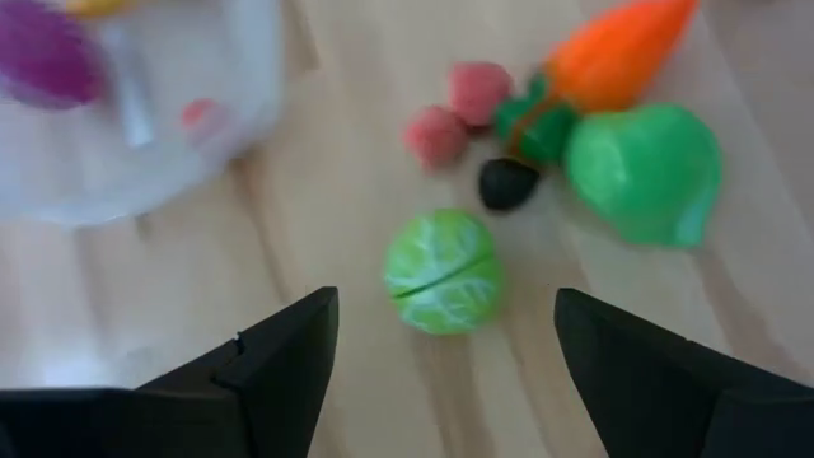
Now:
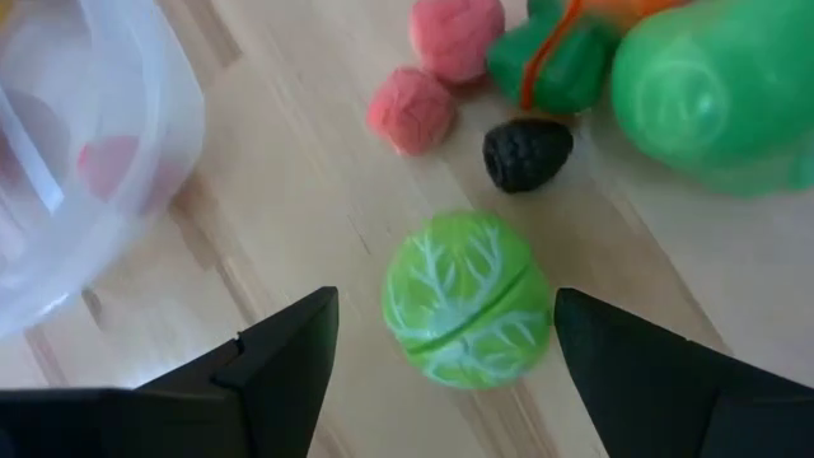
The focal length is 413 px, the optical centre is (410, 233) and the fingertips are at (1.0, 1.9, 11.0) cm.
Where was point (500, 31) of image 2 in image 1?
[507, 97]
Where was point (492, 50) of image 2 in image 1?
[499, 109]
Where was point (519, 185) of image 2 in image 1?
[496, 203]
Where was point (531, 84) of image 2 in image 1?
[518, 137]
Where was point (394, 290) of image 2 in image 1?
[400, 250]
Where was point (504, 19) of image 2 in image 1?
[511, 91]
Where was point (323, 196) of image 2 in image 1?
[355, 183]
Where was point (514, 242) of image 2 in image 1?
[486, 237]
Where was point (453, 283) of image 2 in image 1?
[442, 250]
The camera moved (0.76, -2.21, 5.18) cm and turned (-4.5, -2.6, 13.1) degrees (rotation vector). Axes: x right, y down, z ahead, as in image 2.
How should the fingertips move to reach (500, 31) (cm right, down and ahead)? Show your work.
Same point in image 1: (507, 97)
Lens distortion: small
Without the rotation = (507, 97) rotated by (4.5, 2.6, -13.1) degrees = (492, 37)
Shift in x = 492 − 500 = -8 px, too small to triangulate
Estimated depth ≈ 12.3 cm
Right of the camera = (x − centre x) × depth ÷ focal length = (500 − 410) × 12.3 ÷ 413 = 2.7 cm
Down from the camera = (y − centre y) × depth ÷ focal length = (31 − 233) × 12.3 ÷ 413 = -6.0 cm
From the fingertips = (right, down, depth) − fingertips = (2.7, -6.0, 12.3) − (1.0, 1.9, 11.0) = (1.7, -7.9, 1.3) cm
If I closed now, would that point be between the fingertips? no
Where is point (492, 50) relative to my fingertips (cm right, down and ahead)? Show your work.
Same point in image 1: (499, 109)
Lens distortion: small
Without the rotation = (499, 109) rotated by (4.5, 2.6, -13.1) degrees = (486, 52)
Shift in x = 486 − 492 = -6 px, too small to triangulate
Estimated depth ≈ 11.5 cm
Right of the camera = (x − centre x) × depth ÷ focal length = (492 − 410) × 11.5 ÷ 413 = 2.3 cm
Down from the camera = (y − centre y) × depth ÷ focal length = (50 − 233) × 11.5 ÷ 413 = -5.1 cm
From the fingertips = (right, down, depth) − fingertips = (2.3, -5.1, 11.5) − (1.0, 1.9, 11.0) = (1.3, -7.0, 0.5) cm
If I closed now, would that point be between the fingertips? no
